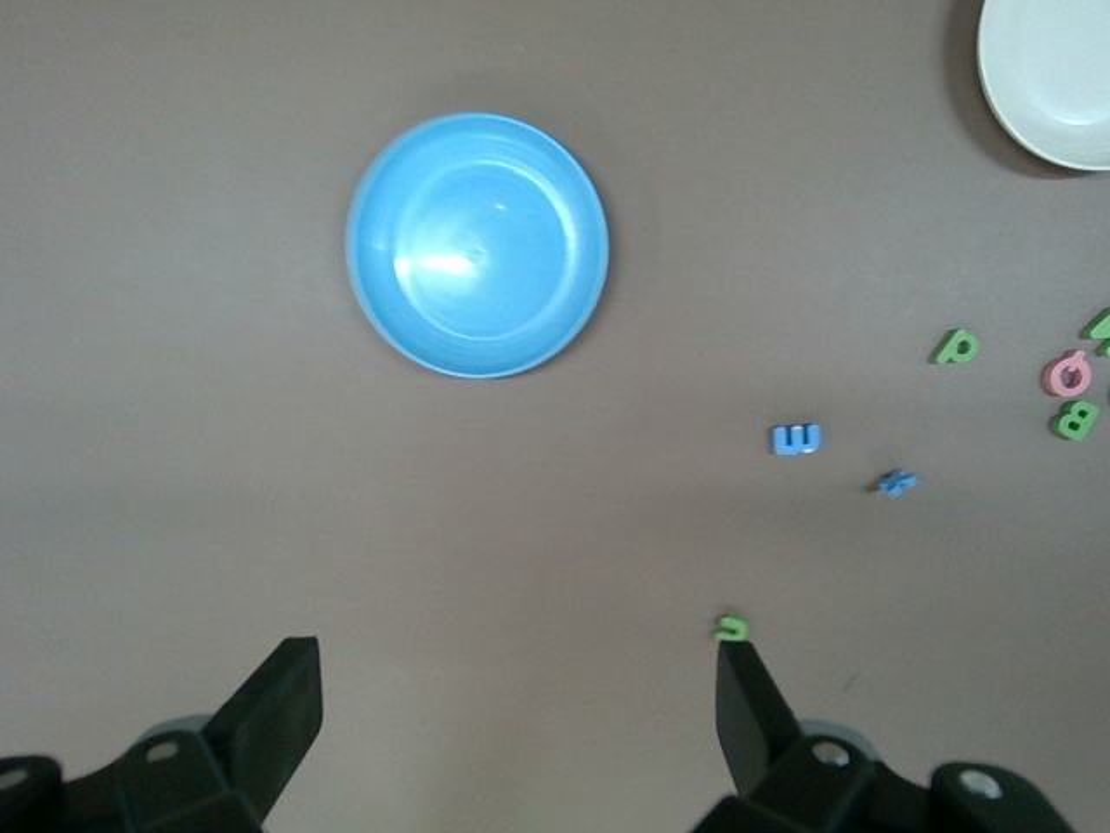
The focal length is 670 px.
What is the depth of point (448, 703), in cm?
60.1
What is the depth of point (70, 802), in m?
0.100
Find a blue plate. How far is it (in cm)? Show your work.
Position in the image: (476, 224)
Opposite edges: (383, 152), (571, 340)
Size in pixels = sqrt((571 - 383)^2 + (340 - 152)^2) = 266 px
Physical size: about 20.2 cm
Depth = focal length * physical size / size in pixels = 670 * 20.2 / 266 = 50.9 cm
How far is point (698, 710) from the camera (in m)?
0.600
